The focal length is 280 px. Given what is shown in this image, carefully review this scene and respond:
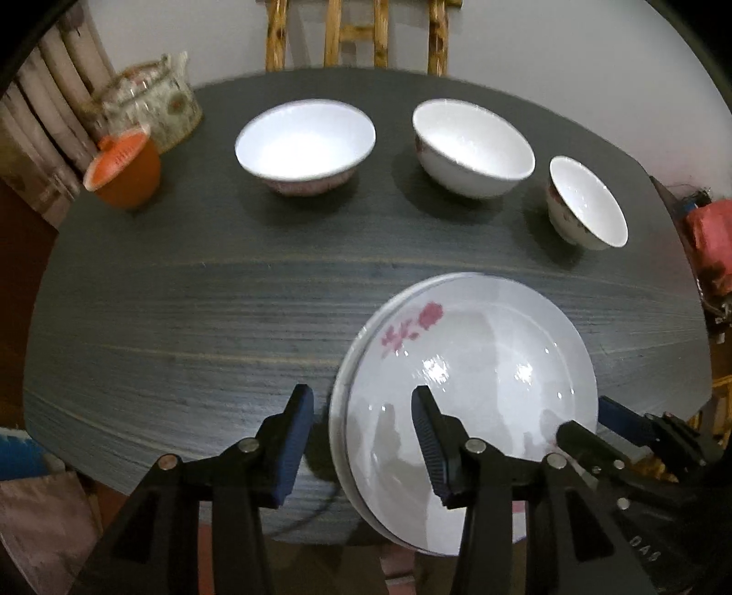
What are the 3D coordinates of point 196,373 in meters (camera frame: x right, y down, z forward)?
(-0.107, 0.041, 0.154)

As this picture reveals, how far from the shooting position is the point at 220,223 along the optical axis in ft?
0.630

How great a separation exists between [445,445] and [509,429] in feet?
0.337

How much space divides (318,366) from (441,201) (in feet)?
0.526

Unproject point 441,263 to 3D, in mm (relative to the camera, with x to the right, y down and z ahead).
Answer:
(56, -34, 190)

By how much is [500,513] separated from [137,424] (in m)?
0.217

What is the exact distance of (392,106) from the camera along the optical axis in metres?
0.257

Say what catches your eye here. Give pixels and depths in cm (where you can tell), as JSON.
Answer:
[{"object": "orange lidded cup", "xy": [123, 167]}, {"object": "dark table", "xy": [183, 321], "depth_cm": 16.5}, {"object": "wooden chair", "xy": [356, 34]}, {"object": "floral teapot", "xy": [147, 98]}]

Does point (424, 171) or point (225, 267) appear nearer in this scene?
point (225, 267)

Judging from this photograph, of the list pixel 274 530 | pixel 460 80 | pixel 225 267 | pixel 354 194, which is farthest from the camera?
pixel 460 80

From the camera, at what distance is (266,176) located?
0.523ft

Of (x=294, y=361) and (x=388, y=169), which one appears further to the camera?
(x=388, y=169)

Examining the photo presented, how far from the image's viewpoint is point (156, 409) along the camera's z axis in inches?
5.65

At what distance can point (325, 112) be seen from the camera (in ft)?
0.634

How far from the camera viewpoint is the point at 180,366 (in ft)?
0.507

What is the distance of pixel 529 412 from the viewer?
0.145m

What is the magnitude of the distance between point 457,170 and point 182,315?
221 mm

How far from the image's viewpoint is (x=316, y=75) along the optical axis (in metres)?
0.285
